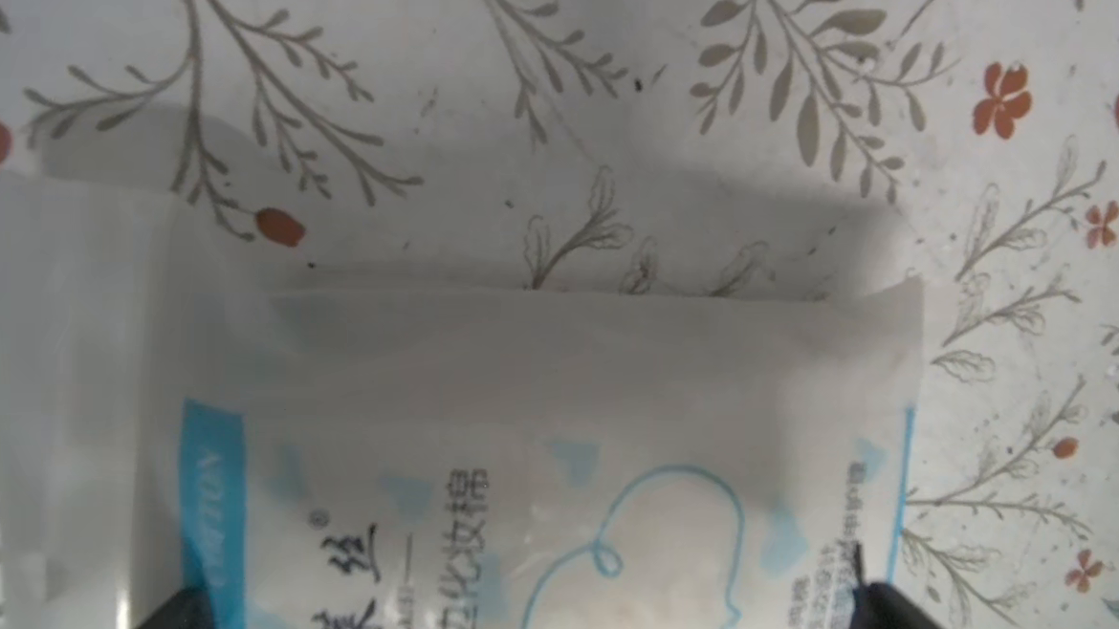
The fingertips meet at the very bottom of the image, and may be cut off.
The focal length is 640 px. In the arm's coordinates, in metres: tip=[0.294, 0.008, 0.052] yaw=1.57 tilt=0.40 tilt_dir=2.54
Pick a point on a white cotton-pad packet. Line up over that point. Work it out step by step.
White cotton-pad packet: at (508, 456)
Where the gripper would land: (518, 602)
Offset right in the picture: about -0.001 m
Offset up in the picture: about 0.021 m
Picture right, in the arm's axes = (cos(yaw), sin(yaw)) = (cos(1.57), sin(1.57)) = (0.001, 1.000)
Picture up, in the arm's axes = (-sin(yaw), cos(yaw)) = (-1.000, 0.001)
Move = offset right * picture right + offset up * picture up = -0.001 * (0.001, 1.000) + 0.021 * (-1.000, 0.001) = (-0.021, -0.001) m
New position = tip + move = (0.294, 0.008) + (-0.021, -0.001) = (0.273, 0.007) m
Distance to move = sqrt((-0.021)^2 + (-0.001)^2) = 0.021 m
Lined up before the move (within 0.02 m)? 0.021 >= 0.02, so no
